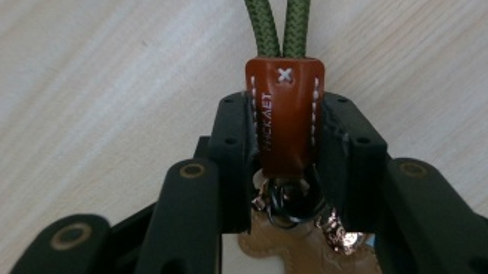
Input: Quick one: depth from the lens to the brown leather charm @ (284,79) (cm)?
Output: 9.1 cm
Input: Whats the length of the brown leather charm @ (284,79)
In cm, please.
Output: 3.6 cm
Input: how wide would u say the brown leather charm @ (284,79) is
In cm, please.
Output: 2.0 cm
